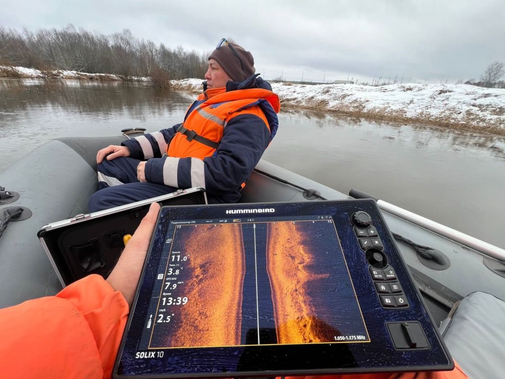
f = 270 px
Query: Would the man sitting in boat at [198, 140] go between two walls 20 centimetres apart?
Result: no
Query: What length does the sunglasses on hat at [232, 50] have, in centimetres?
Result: About 19.2 centimetres, I think.
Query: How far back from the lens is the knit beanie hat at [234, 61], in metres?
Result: That's 1.337 metres.
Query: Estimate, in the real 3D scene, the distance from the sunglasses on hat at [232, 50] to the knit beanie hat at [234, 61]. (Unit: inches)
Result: Best guess: 2.1 inches.
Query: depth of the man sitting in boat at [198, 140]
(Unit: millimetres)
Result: The camera is 1240 millimetres from the man sitting in boat at [198, 140].
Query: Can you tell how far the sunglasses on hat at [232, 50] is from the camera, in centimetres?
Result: The camera is 133.0 centimetres from the sunglasses on hat at [232, 50].
